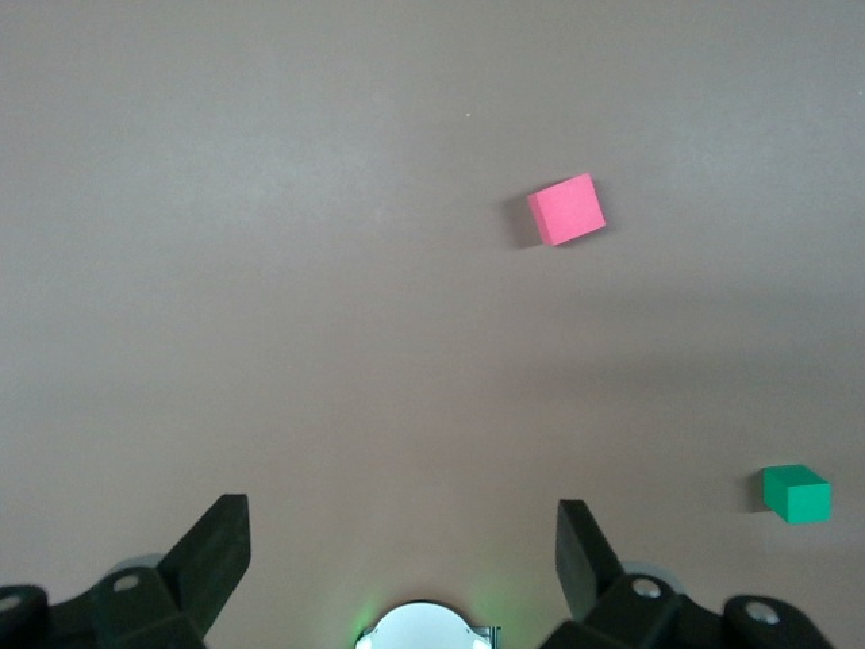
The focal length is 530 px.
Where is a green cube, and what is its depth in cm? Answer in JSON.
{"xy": [798, 492], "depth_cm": 62.0}
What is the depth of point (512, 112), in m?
0.592
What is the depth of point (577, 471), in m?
0.675
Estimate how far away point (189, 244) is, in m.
0.632
